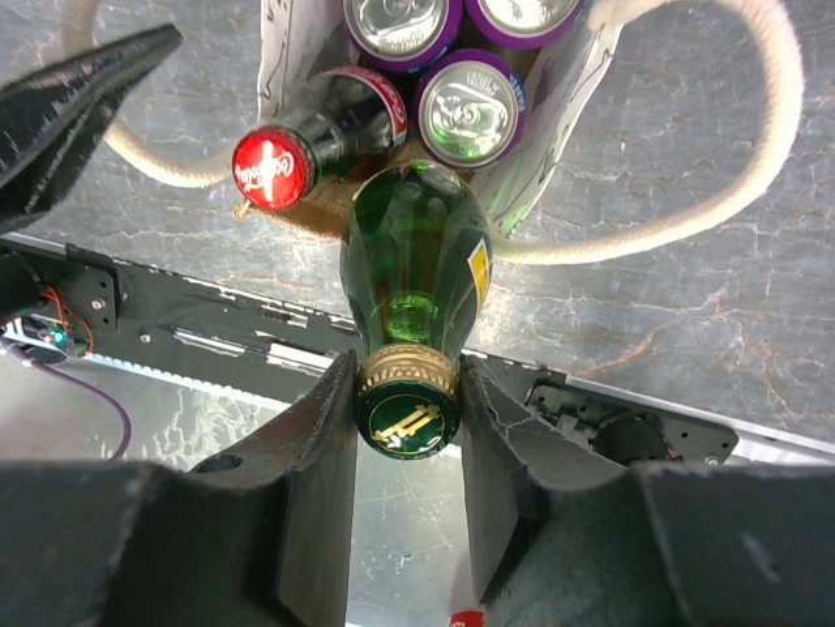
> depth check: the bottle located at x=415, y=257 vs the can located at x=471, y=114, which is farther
the can
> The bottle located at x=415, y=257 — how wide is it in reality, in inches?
2 in
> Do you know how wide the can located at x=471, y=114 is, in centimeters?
6 cm
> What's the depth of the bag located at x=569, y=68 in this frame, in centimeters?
28 cm
